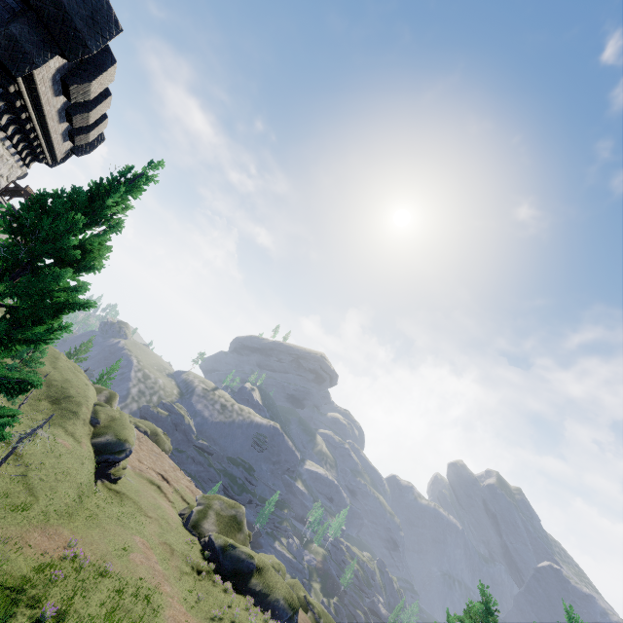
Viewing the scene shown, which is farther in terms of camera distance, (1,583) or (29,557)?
(29,557)

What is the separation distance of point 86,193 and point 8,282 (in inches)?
100

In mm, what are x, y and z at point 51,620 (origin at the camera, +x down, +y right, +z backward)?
(14108, -11886, -14219)

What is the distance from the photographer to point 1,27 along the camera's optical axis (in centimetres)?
732

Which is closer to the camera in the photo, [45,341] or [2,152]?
[45,341]

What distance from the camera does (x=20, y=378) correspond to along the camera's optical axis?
7.57 meters

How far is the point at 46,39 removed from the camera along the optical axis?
26.2ft

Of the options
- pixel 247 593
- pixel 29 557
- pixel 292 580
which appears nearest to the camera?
pixel 29 557

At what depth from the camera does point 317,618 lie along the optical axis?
46938 millimetres

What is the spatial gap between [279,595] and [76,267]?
33459 mm

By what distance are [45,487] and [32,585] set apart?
8622mm

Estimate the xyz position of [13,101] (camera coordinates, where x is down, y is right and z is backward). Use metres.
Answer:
(-6.19, -8.81, -9.20)

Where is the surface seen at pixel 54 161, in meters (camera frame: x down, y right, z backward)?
(-7.60, -12.96, -15.73)

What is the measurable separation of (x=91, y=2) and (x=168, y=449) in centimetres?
7483

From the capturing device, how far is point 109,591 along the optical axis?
61.7ft

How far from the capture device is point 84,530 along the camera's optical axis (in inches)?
907

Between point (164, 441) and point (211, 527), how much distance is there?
3690 cm

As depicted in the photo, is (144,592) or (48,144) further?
(144,592)

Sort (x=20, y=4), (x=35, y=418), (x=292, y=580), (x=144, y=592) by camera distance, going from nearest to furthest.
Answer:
(x=20, y=4) → (x=144, y=592) → (x=35, y=418) → (x=292, y=580)

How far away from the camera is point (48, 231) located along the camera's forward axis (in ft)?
21.2

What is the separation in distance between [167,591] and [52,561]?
919cm

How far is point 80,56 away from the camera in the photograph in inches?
338

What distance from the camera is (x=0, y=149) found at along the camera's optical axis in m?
11.7
